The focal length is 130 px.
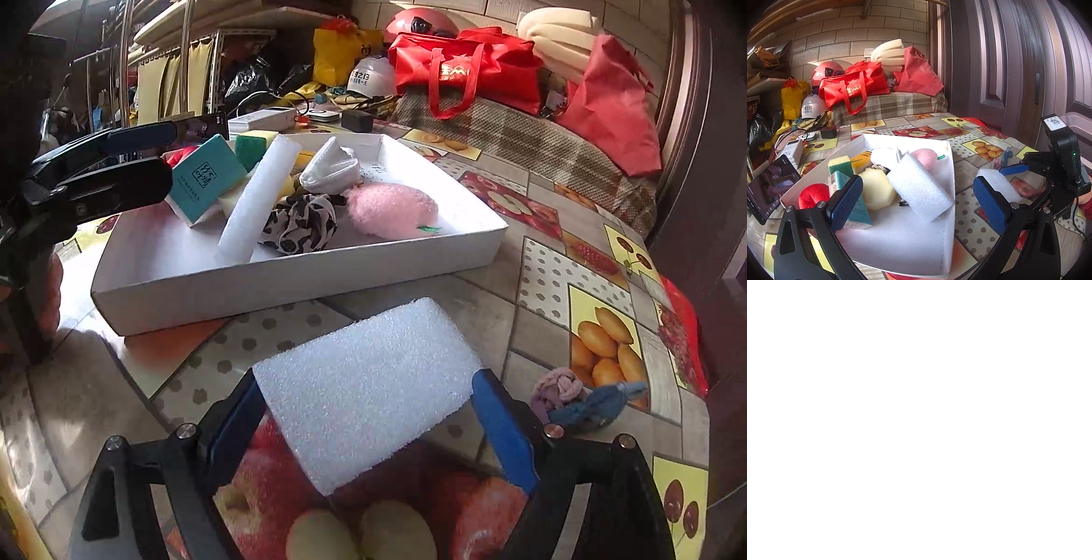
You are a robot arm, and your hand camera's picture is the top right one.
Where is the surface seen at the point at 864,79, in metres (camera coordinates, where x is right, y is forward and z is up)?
(-0.286, 0.621, 0.332)

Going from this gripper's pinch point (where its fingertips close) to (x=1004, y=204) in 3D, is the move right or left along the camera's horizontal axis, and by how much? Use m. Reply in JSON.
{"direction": "right", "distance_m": 0.055}

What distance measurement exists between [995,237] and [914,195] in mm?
138

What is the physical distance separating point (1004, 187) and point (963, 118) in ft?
2.75

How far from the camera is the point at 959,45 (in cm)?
74.6

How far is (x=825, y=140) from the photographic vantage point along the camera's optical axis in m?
0.42

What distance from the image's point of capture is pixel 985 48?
66.4 cm

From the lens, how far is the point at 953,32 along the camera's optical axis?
0.69 m

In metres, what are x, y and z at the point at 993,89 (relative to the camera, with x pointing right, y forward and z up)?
(0.495, 0.721, 0.336)

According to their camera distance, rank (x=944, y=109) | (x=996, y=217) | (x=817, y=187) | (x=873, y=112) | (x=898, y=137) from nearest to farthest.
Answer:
(x=996, y=217), (x=817, y=187), (x=898, y=137), (x=873, y=112), (x=944, y=109)

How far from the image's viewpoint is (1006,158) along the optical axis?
0.843ft

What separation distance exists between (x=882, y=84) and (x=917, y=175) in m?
0.69

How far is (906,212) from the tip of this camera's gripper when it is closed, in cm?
8.9

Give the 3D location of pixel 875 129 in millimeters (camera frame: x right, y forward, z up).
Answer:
(-173, 525, 46)

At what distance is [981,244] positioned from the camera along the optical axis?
0.400 feet

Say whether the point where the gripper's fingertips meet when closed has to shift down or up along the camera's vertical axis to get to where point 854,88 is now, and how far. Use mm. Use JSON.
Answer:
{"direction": "up", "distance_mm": 316}

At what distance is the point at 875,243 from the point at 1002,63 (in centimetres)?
96.4

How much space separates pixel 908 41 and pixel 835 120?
89.4 centimetres

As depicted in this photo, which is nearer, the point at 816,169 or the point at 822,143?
the point at 816,169

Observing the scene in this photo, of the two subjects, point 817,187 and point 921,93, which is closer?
point 817,187

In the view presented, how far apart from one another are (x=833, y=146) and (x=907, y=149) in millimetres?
253

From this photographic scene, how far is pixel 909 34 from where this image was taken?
0.90 m

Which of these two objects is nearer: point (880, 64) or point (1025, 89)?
point (1025, 89)

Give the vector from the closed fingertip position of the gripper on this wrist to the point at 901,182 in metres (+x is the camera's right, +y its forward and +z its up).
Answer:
(-0.021, 0.038, -0.020)

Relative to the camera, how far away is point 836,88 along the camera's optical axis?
57.9cm

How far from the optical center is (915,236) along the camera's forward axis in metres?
0.14

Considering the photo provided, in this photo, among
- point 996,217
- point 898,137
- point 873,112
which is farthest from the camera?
point 873,112
